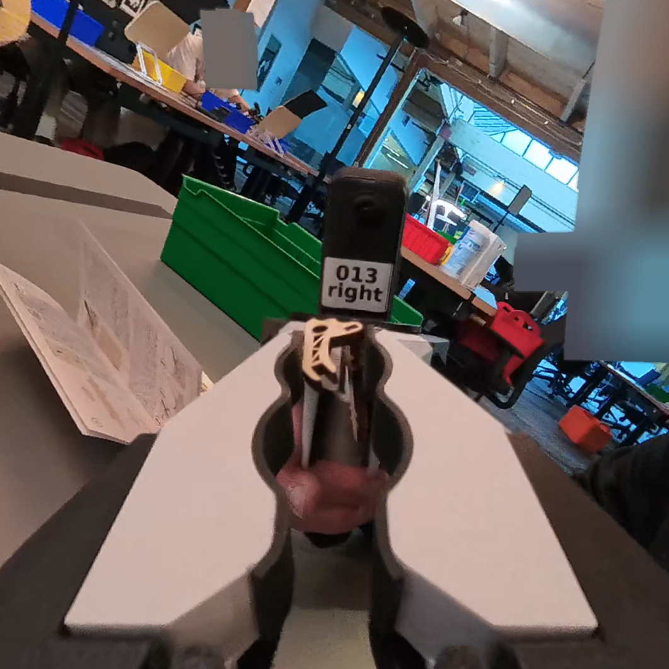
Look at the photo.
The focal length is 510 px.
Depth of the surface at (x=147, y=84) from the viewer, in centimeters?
It's about 240.6 cm away.
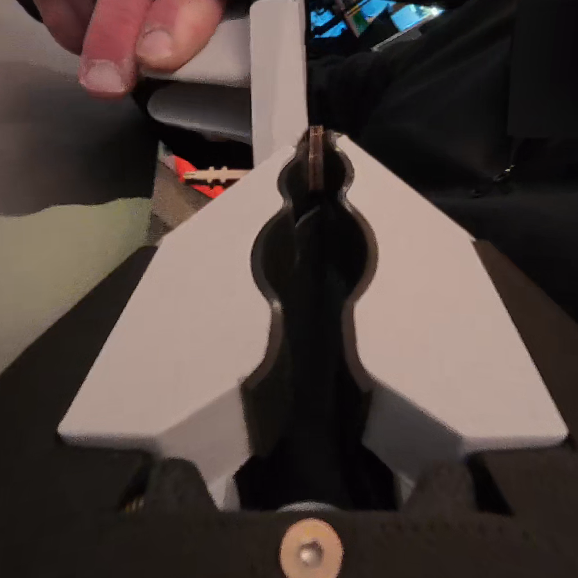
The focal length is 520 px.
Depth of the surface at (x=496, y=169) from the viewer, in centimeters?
It's about 27.8 cm away.
